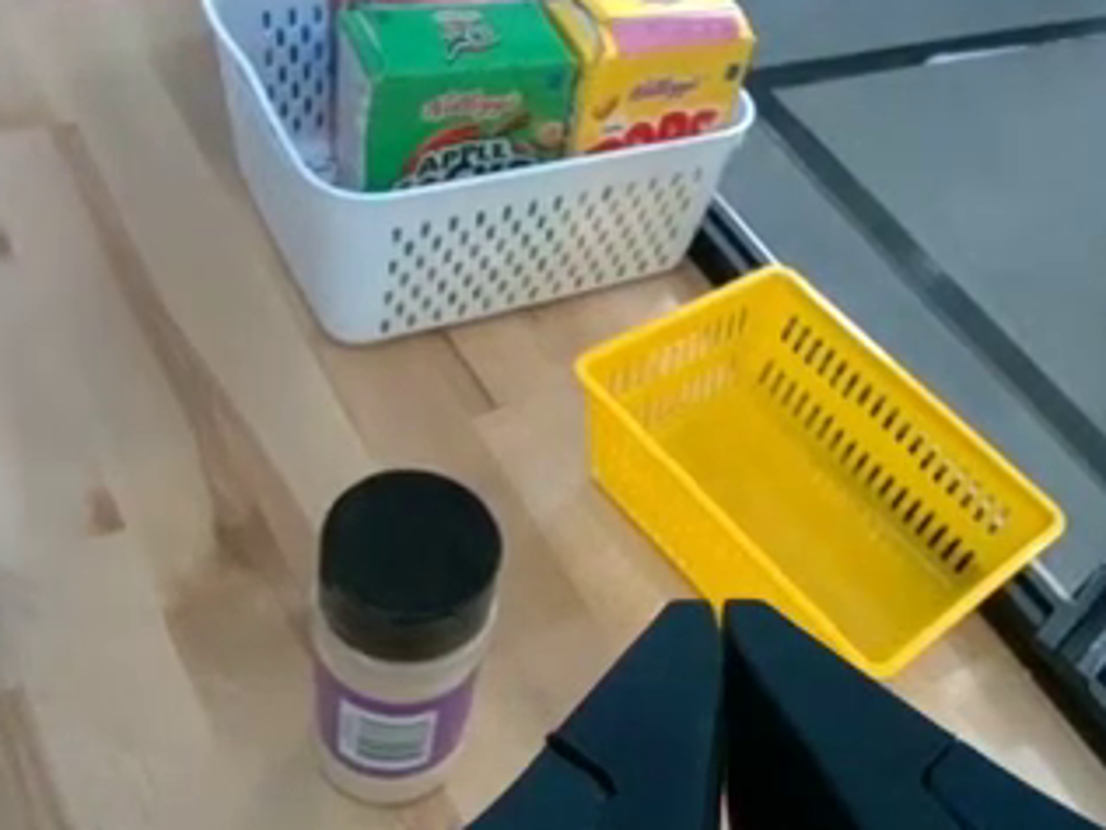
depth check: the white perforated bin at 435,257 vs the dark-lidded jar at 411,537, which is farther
The white perforated bin
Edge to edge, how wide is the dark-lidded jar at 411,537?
About 0.043m
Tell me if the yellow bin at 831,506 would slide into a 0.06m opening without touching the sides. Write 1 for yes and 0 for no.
0
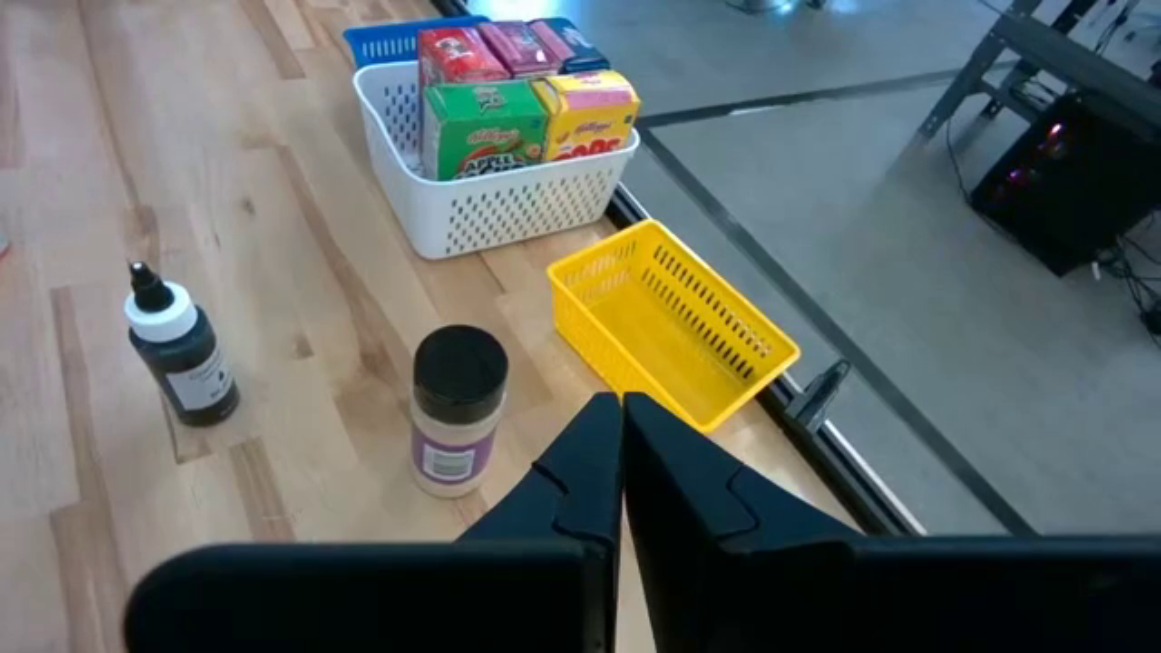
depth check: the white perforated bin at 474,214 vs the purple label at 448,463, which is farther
The white perforated bin
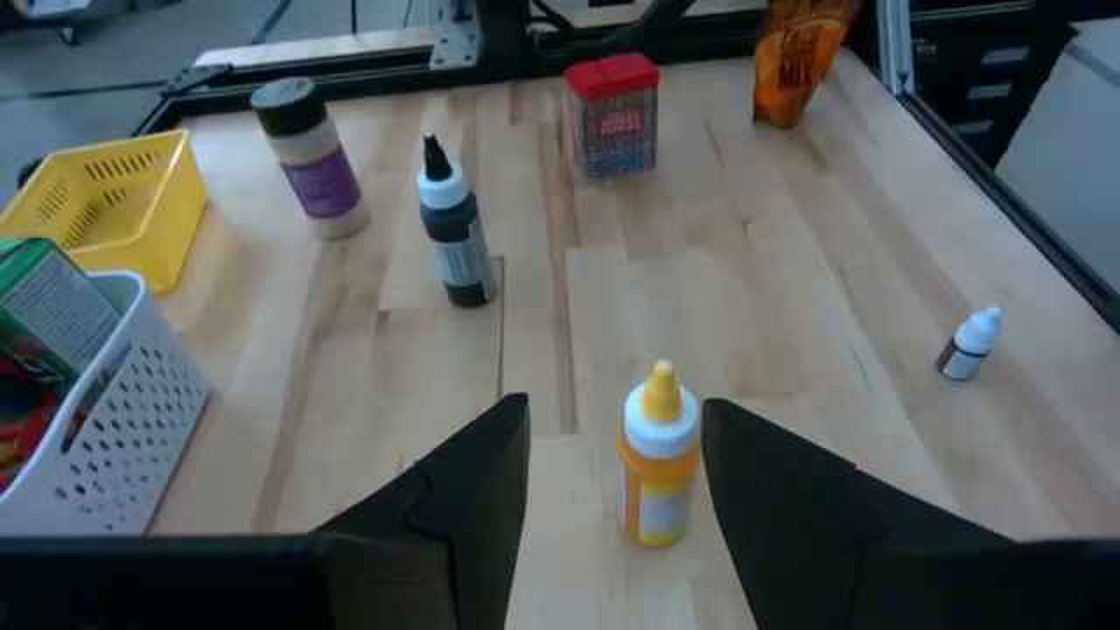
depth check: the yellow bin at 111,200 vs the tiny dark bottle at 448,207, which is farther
The yellow bin
